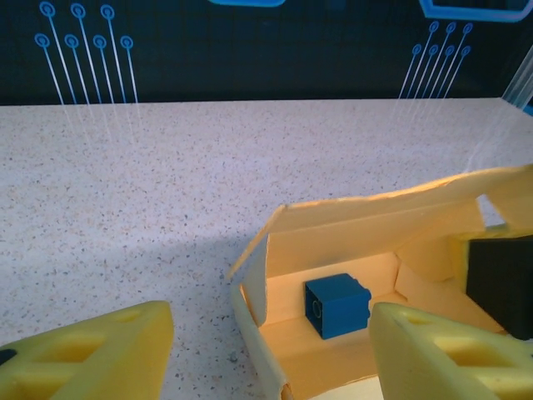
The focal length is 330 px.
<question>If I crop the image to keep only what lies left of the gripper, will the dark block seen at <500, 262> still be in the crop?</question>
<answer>No.</answer>
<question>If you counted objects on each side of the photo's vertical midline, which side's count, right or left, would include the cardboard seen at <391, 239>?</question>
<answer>Right.</answer>
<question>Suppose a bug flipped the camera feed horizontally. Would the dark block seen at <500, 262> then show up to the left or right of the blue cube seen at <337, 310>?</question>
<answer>Left.</answer>
